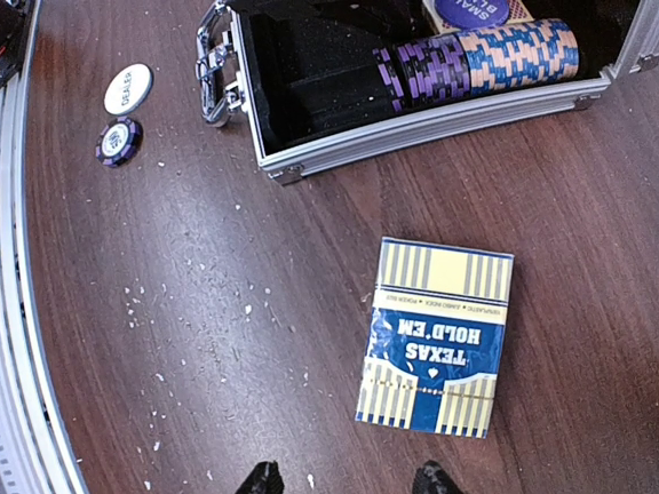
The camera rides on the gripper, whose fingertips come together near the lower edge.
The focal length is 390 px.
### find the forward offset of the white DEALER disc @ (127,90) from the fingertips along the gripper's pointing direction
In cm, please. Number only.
22.9

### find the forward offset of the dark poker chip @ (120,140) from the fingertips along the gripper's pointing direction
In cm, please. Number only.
19.9

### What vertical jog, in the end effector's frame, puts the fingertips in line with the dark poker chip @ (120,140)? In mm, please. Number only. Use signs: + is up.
78

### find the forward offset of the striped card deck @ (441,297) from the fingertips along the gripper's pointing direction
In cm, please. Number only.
9.6

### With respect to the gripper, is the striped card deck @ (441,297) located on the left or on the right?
right

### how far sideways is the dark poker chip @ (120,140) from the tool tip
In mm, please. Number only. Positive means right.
-165

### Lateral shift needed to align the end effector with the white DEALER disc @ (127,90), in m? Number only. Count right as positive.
-0.173

